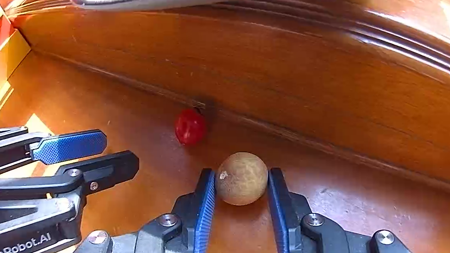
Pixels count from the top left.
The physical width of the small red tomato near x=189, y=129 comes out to 2 centimeters.
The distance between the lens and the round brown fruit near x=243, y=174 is 11 centimeters.
